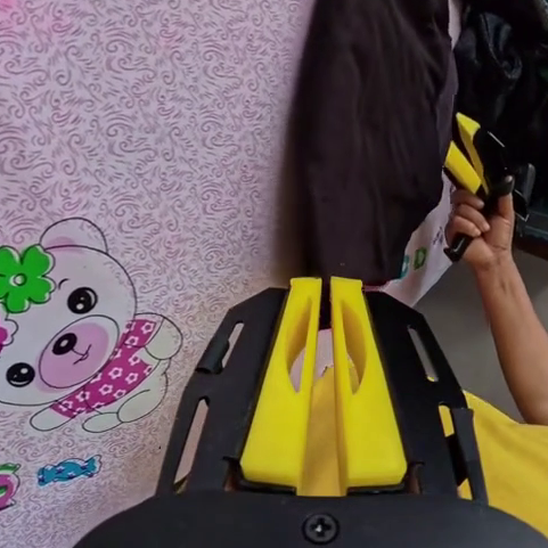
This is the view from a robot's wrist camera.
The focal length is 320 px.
The surface at column 497, row 37 and the surface at column 218, row 78: which is further from the camera? Format: JSON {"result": "surface at column 497, row 37"}
The surface at column 180, row 292 is how far from the camera (mm)? Format: JSON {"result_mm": 210}
Tell me how far into the scene the surface at column 73, row 382 sits, measured from the camera. Report lengths in mm. Format: JSON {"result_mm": 170}
